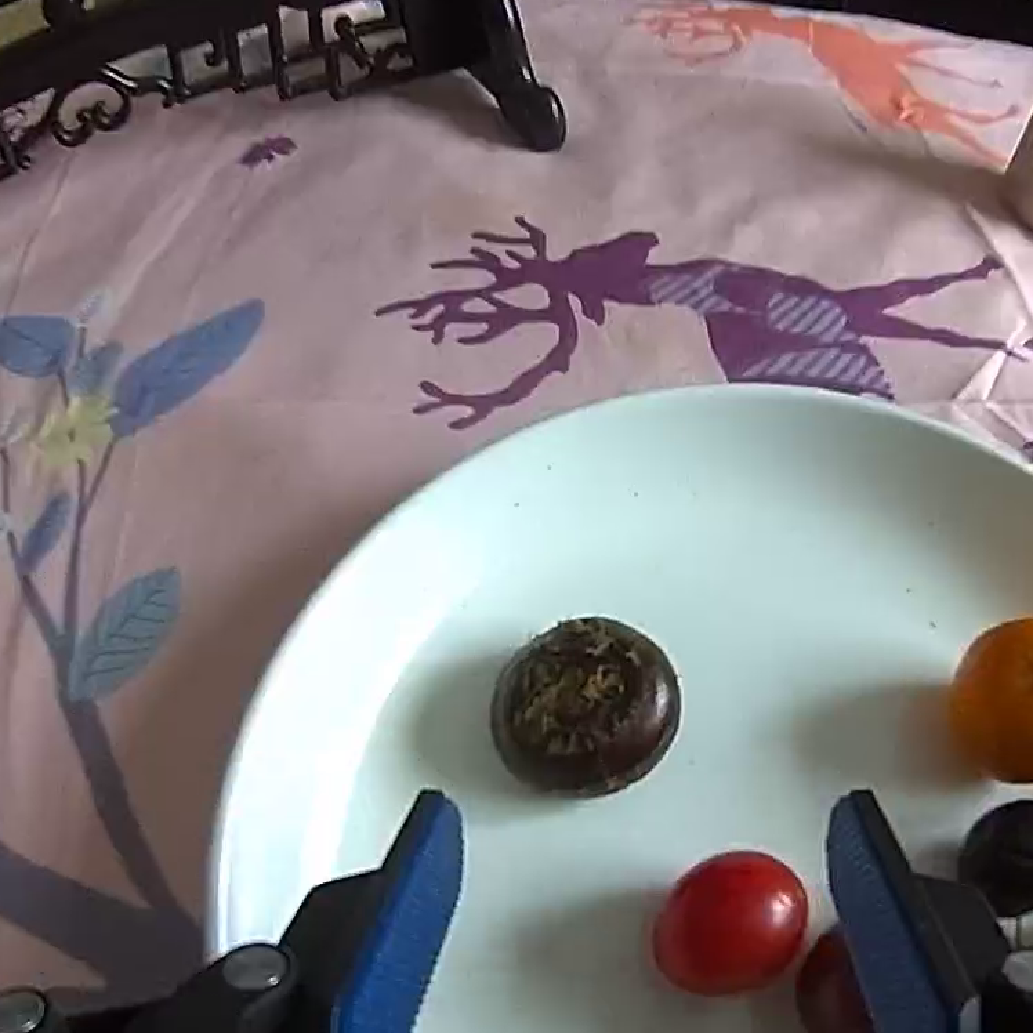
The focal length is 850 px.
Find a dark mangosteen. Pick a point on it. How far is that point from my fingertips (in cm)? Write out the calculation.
Where the fingertips would meet: at (639, 811), depth ≈ 13.1 cm
Dark mangosteen: at (587, 705), depth ≈ 17.6 cm
Forward = object depth - fingertip depth = 17.6 - 13.1 = 4.5 cm
Right of the fingertips ≈ -1.1 cm
Down from the fingertips ≈ -1.1 cm
Straight-line distance = √(forward² + right² + down²) = √(4.5² + (-1.1)² + (-1.1)²) = 4.8 cm
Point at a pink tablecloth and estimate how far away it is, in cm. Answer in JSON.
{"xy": [228, 253], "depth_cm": 27.8}
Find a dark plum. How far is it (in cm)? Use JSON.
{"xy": [1018, 854], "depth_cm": 17.1}
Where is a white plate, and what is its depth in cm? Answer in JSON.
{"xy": [587, 501], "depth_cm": 21.2}
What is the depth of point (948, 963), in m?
0.078
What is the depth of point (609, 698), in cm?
17.7
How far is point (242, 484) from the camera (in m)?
0.225
